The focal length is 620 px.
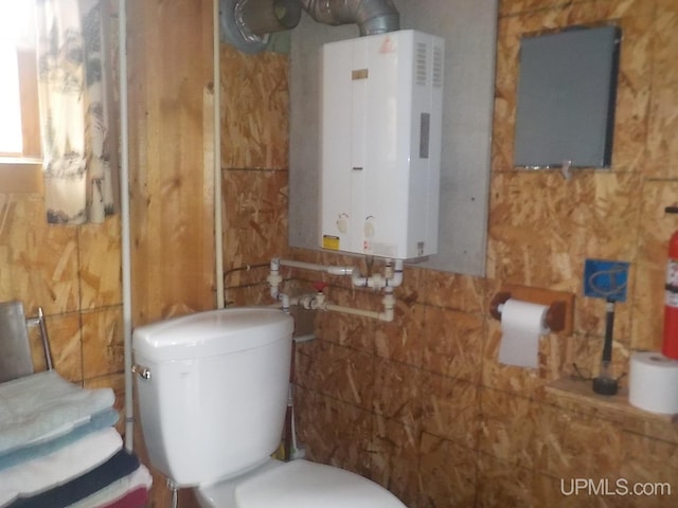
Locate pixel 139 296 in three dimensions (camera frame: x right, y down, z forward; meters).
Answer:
(-0.60, 0.13, 1.85)

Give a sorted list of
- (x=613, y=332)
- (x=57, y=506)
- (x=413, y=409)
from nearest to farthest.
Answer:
(x=57, y=506)
(x=613, y=332)
(x=413, y=409)

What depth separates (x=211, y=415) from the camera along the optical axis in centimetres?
166

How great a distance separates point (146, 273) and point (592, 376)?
129 cm

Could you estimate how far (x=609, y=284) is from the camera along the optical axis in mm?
1581

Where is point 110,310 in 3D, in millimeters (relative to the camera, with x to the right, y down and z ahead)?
(-677, 168, 1835)

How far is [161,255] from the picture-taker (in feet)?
6.16

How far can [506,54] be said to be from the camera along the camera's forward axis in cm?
171

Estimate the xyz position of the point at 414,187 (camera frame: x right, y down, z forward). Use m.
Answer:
(0.21, -0.19, 1.74)

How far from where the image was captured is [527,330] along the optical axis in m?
1.66

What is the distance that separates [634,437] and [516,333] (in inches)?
15.1

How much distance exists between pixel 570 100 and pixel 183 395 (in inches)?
49.3

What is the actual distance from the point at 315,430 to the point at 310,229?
0.76 m

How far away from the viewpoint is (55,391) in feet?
4.94

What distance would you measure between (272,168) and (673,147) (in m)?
1.26

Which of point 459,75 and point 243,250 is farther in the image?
point 243,250

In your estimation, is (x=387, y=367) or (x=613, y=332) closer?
(x=613, y=332)

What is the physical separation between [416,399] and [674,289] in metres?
0.88

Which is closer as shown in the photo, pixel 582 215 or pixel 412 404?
pixel 582 215

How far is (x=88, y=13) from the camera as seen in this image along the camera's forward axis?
163 cm

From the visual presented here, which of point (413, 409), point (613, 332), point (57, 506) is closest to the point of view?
point (57, 506)

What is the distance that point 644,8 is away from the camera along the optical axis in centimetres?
148

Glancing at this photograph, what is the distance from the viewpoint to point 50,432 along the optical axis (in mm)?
1339
